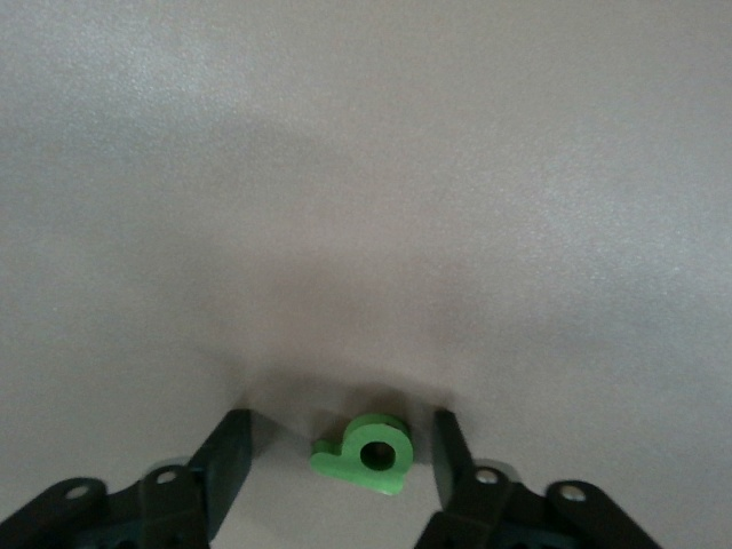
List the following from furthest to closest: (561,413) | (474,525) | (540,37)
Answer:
(561,413) > (540,37) > (474,525)

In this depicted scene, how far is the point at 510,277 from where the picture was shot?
0.461 ft

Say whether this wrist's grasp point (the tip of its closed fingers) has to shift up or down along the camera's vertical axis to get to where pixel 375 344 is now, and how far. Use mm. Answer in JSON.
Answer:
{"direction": "up", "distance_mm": 41}

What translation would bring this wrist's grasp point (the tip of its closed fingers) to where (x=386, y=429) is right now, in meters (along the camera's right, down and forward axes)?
(0.016, -0.014, -0.021)

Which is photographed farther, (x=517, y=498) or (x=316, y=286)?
(x=316, y=286)

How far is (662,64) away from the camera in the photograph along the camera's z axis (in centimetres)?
12.9

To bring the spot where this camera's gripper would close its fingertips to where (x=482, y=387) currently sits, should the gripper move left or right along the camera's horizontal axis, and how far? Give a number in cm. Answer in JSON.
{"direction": "right", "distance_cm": 4.8}

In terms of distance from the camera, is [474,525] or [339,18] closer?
[474,525]

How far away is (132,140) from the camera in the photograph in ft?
0.434

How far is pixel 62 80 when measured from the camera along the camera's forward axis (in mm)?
129

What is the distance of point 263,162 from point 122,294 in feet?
0.204

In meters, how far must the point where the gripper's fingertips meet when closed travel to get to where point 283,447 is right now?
0.024

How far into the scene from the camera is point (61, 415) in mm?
148

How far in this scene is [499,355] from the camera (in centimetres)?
14.5

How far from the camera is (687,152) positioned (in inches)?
5.27

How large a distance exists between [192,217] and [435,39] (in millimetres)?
90

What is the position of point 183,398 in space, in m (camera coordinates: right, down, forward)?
(-0.062, 0.040, 0.148)

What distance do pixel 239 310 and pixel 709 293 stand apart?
152mm

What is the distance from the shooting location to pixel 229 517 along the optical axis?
0.512 feet

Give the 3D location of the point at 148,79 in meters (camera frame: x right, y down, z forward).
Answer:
(-0.065, -0.059, 0.129)

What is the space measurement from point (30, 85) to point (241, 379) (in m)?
0.108

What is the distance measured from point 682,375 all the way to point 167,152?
0.181 meters

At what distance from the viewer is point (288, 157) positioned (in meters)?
0.134

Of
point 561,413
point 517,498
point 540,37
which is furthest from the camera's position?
point 561,413

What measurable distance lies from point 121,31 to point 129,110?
0.022 meters

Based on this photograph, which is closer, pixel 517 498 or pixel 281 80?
pixel 517 498

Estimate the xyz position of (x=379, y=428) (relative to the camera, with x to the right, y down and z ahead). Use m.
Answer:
(0.003, 0.048, 0.143)
